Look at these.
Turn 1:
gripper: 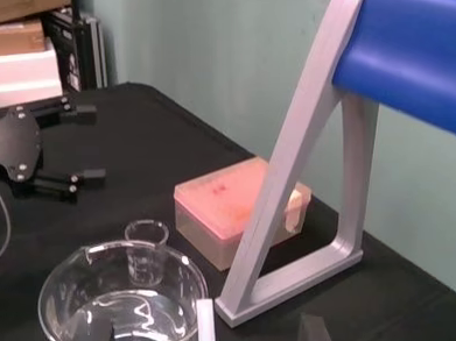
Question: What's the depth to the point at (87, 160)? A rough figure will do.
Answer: Approx. 60 cm.

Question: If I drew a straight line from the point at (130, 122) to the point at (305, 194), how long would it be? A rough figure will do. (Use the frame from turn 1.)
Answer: Approx. 34 cm.

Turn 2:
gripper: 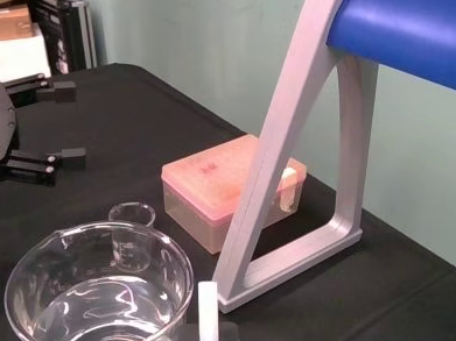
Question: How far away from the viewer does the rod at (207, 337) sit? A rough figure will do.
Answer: Approx. 16 cm.

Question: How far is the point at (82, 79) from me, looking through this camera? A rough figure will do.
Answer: Approx. 74 cm.

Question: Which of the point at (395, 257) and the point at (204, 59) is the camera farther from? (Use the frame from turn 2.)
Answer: The point at (204, 59).

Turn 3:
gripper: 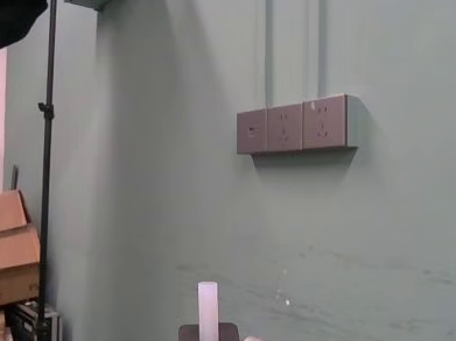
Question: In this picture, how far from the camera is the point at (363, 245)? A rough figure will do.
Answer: Approx. 78 cm.

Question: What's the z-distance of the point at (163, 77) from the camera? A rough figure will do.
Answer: Approx. 124 cm.

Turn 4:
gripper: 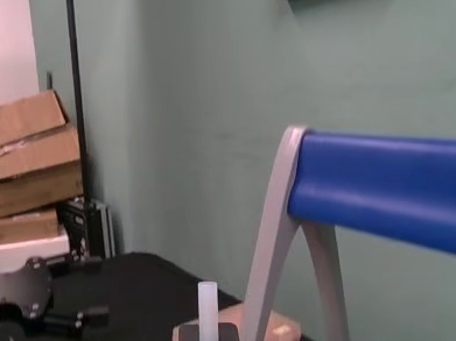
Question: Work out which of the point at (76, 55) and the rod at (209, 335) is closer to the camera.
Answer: The rod at (209, 335).

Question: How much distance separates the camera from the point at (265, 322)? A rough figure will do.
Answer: Approx. 38 cm.

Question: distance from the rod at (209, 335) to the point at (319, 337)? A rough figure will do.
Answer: Approx. 87 cm.

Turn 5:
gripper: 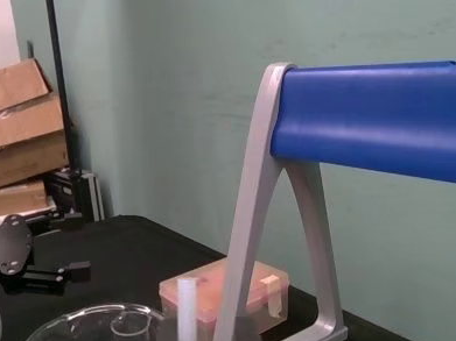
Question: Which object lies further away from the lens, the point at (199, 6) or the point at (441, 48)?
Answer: The point at (199, 6).

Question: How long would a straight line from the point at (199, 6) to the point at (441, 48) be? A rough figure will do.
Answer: Approx. 58 cm.

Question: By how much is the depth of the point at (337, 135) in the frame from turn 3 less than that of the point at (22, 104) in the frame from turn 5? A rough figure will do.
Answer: 96 cm.

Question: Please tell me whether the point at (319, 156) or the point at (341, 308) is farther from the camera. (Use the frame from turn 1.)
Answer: The point at (319, 156).

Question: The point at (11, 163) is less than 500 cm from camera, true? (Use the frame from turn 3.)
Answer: Yep.

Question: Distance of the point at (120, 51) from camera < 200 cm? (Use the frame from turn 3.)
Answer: Yep.

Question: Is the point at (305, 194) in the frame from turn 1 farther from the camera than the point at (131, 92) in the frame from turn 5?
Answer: Nope.

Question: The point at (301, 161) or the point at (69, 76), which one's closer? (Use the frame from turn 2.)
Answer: The point at (69, 76).

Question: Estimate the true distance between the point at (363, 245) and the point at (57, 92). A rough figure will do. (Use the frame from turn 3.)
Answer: Approx. 148 cm.

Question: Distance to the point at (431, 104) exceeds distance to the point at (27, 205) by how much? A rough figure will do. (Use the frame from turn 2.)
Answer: Approx. 24 cm.

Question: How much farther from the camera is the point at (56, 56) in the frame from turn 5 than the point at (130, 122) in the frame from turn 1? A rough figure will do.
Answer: 46 cm.

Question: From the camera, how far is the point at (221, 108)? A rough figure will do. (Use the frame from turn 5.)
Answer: Approx. 107 cm.

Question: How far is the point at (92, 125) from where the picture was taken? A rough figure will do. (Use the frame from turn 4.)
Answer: Approx. 186 cm.

